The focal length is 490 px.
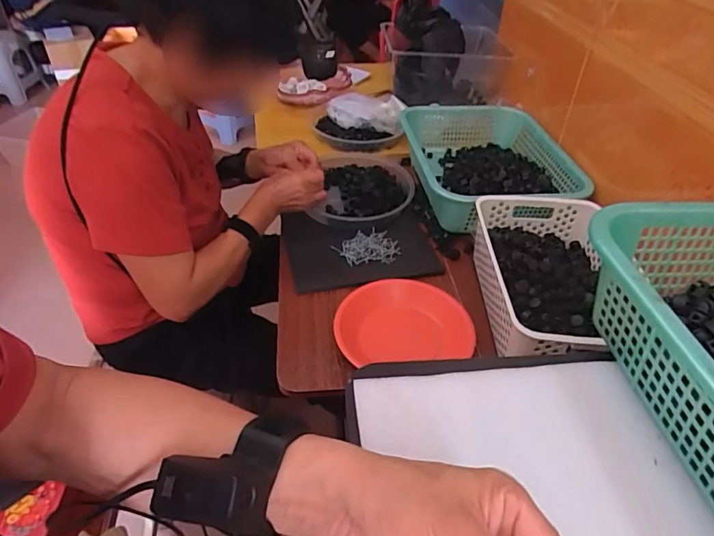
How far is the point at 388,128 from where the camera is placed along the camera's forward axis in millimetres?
1161

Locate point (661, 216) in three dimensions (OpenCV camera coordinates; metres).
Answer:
(0.264, -0.045, 0.425)

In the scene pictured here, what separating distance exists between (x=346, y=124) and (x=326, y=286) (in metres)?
0.544

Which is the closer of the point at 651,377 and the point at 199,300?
the point at 651,377

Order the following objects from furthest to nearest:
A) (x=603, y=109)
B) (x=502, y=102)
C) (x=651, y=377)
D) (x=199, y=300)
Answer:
(x=502, y=102)
(x=603, y=109)
(x=199, y=300)
(x=651, y=377)

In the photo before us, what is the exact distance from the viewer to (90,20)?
7.582 ft

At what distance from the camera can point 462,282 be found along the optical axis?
82.9 cm

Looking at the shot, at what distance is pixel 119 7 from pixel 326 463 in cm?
270.4

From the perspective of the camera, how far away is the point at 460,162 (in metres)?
1.109

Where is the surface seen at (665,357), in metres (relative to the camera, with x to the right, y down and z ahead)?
(0.212, 0.061, 0.338)

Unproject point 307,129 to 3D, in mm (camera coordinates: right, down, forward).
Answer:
(-119, -332, 1175)

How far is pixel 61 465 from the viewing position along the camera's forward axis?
33.3 cm

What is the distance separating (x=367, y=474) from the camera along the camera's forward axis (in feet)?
0.867

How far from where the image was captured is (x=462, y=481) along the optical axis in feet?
0.846

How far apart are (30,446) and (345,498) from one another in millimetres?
215

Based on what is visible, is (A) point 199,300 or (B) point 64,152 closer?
(B) point 64,152

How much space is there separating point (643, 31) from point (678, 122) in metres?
0.212

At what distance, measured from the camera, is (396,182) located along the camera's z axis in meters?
0.983

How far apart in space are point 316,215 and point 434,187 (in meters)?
0.217

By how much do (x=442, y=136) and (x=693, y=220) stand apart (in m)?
0.786

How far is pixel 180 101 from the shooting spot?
128.8 cm

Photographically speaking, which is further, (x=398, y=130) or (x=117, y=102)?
(x=398, y=130)

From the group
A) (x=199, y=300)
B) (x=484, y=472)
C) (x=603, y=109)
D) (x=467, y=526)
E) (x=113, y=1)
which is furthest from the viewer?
(x=113, y=1)
